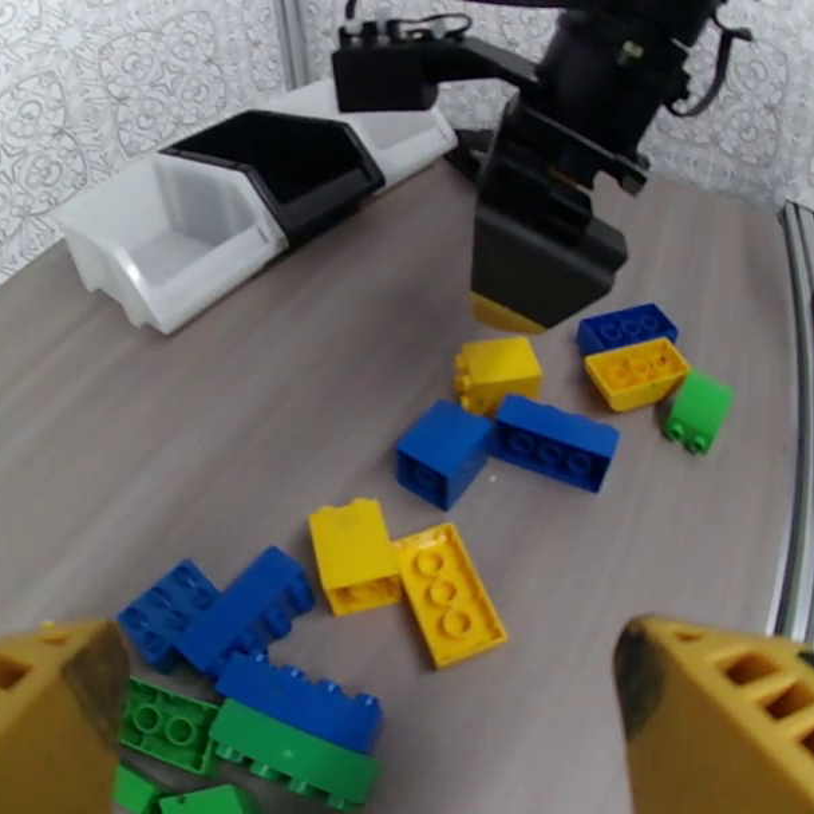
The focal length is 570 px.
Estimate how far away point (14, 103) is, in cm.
44.8
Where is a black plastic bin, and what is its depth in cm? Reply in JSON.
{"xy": [308, 168], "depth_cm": 51.3}
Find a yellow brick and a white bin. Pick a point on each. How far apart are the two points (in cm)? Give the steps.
Yellow brick: at (350, 538), depth ≈ 23.4 cm
White bin: at (172, 233), depth ≈ 48.4 cm
Offset in the image plane ≈ 26.7 cm
Depth offset = 48.4 − 23.4 = 25.0 cm
Total distance = √(offset in the image plane² + depth offset²) = √(26.7² + 25.0²) = 36.6 cm
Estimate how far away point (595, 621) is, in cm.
22.1
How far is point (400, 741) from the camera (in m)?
0.196
